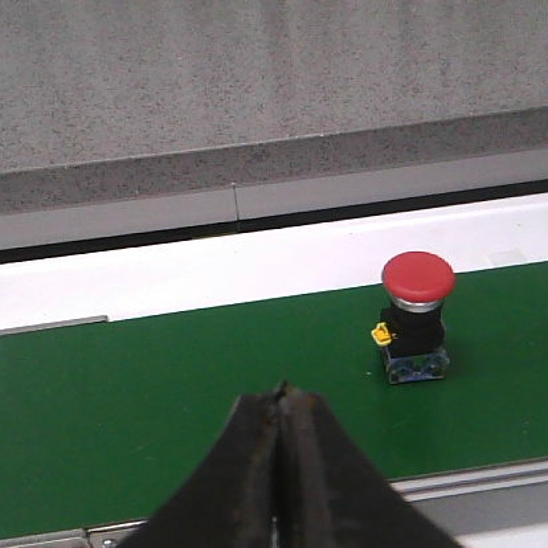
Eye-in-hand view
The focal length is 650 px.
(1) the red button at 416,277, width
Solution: 3.8 cm
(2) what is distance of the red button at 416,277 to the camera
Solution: 35.6 cm
